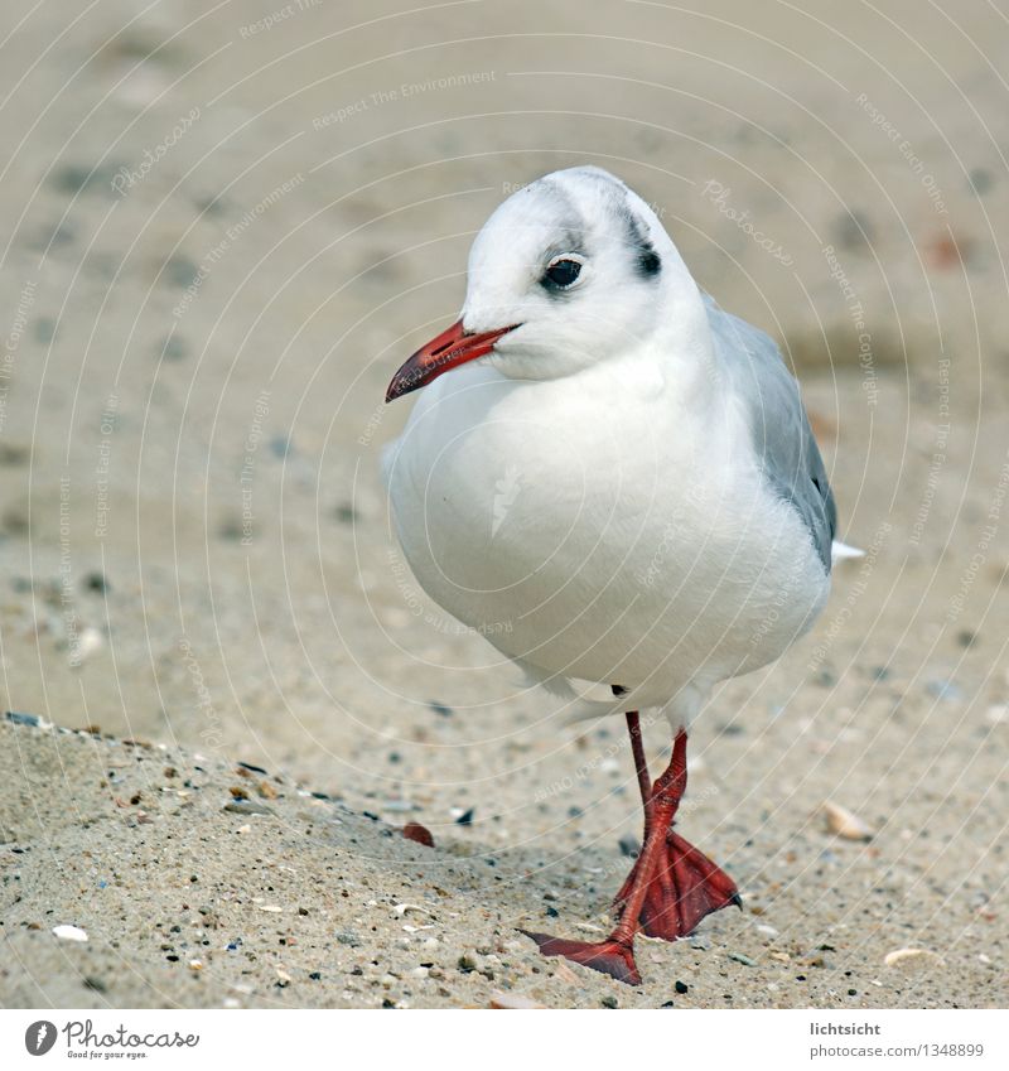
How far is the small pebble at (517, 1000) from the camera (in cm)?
414.1
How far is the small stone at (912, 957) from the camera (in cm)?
527.0
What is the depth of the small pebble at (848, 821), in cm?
645.3
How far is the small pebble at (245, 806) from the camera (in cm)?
505.9
